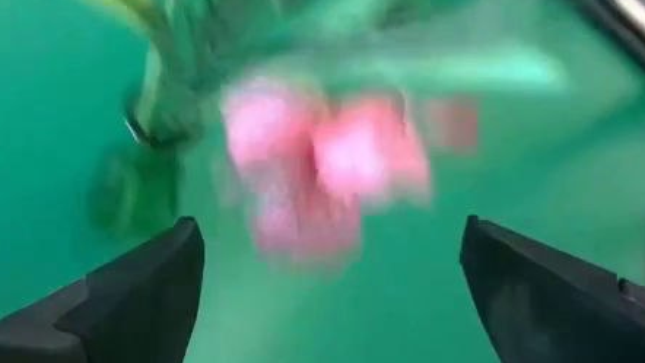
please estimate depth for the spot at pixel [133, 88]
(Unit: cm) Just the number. 34.4
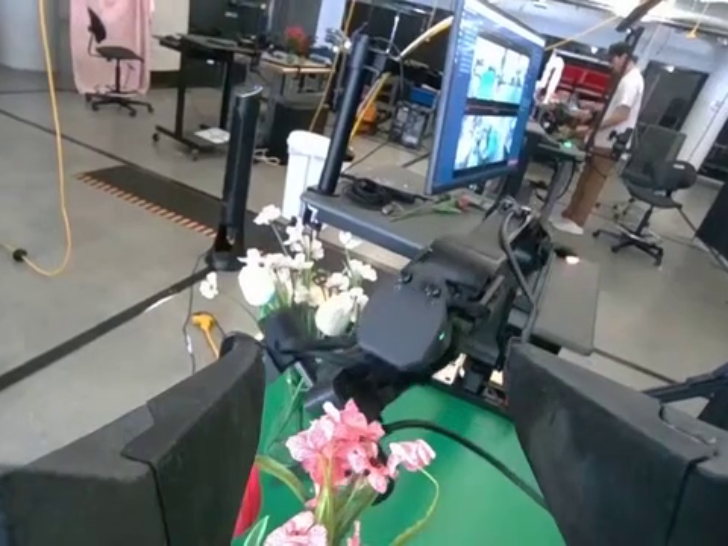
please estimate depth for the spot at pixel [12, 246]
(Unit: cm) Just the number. 241.7
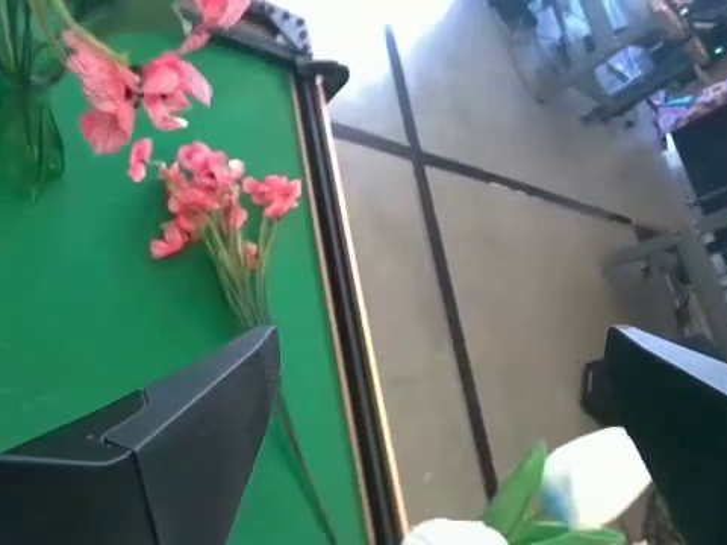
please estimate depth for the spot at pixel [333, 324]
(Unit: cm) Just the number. 51.5
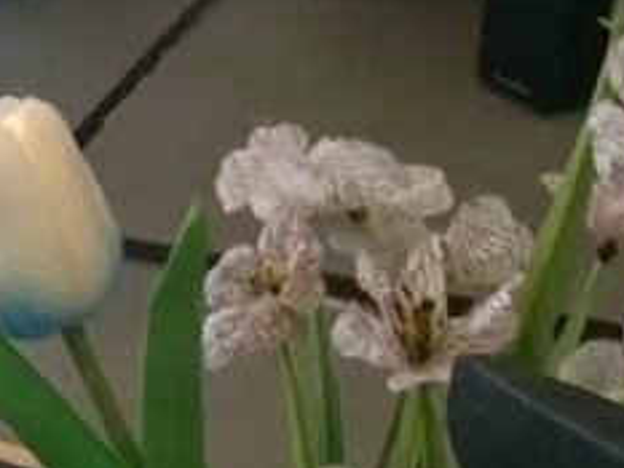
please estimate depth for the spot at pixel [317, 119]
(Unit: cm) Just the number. 231.7
